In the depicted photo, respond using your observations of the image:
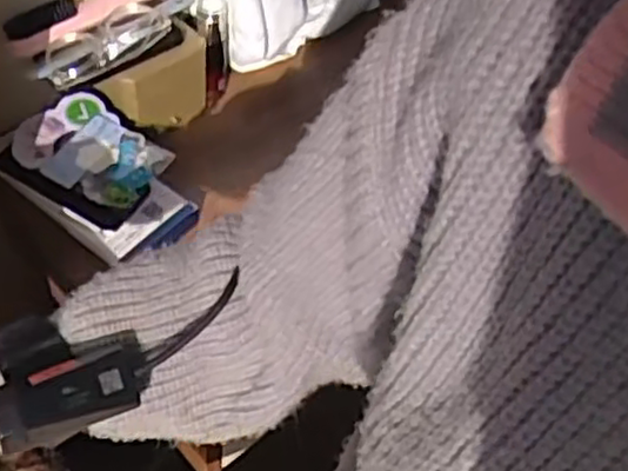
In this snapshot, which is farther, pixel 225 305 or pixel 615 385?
pixel 225 305

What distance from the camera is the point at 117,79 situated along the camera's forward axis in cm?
88.7

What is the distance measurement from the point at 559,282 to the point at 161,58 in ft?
2.45

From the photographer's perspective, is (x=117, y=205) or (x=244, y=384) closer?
(x=244, y=384)

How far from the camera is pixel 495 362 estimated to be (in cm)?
25.5

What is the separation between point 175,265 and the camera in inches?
17.60

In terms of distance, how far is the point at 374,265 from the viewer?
0.33 meters

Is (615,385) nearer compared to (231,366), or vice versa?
(615,385)

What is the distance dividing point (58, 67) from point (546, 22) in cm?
71.4

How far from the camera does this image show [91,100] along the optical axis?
0.90m

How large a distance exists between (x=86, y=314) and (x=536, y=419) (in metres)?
0.26

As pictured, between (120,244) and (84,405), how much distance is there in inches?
18.02

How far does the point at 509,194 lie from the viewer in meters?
0.24

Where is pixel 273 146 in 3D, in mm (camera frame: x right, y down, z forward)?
(-49, -106, 963)

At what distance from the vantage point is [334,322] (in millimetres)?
412

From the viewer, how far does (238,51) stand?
993 millimetres

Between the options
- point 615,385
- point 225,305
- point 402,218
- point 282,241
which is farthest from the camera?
point 225,305

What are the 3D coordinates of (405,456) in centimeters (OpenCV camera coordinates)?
(3.1, 7.5, 27.8)

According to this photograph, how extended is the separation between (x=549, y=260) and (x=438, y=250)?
3.5cm

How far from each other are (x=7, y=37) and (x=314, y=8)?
42.6cm

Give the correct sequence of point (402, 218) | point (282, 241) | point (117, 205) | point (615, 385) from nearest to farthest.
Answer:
point (615, 385) → point (402, 218) → point (282, 241) → point (117, 205)

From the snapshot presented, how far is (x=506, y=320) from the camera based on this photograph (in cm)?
25.4

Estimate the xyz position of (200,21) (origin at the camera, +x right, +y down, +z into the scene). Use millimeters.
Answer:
(-137, -258, 964)
